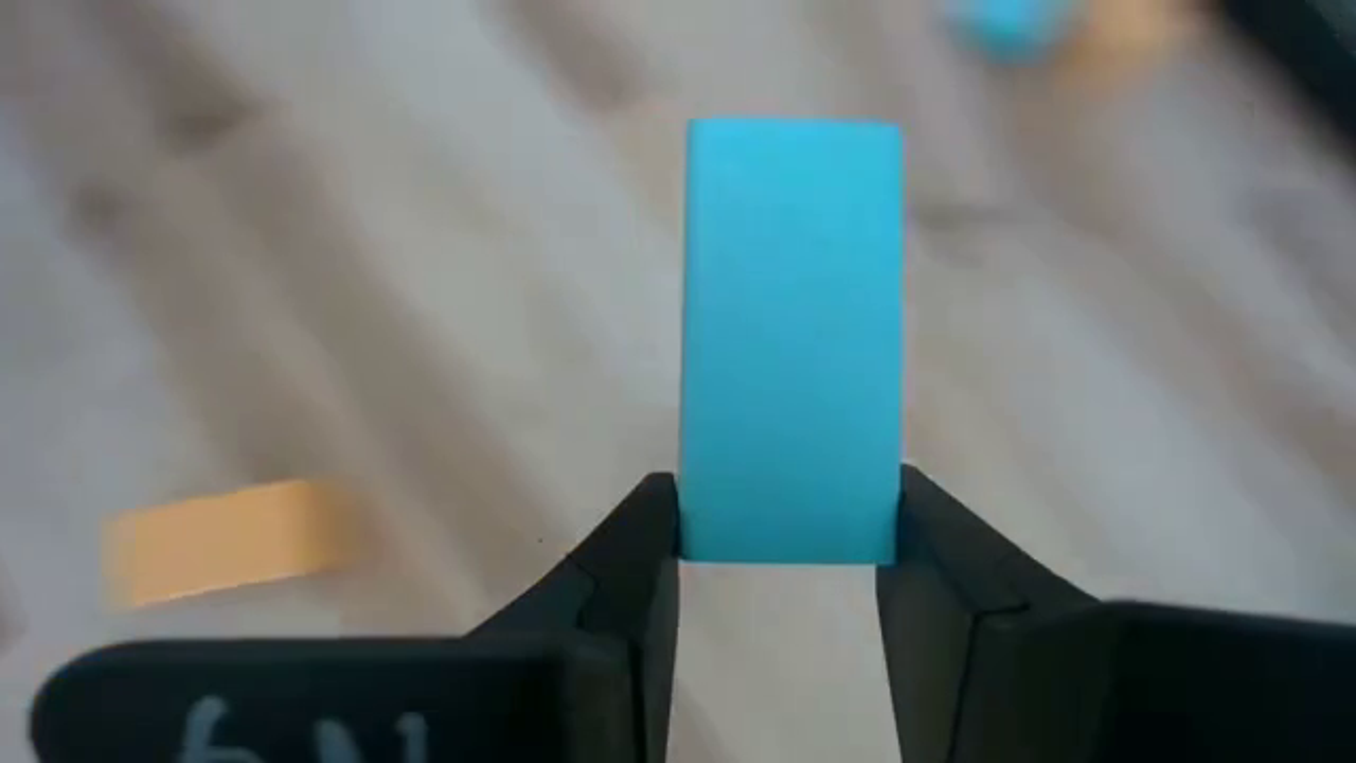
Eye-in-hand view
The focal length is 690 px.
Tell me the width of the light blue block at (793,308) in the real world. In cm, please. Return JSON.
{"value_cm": 2.8}
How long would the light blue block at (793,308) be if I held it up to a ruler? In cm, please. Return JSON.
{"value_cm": 5.7}
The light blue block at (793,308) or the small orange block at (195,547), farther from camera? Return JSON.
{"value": "small orange block"}
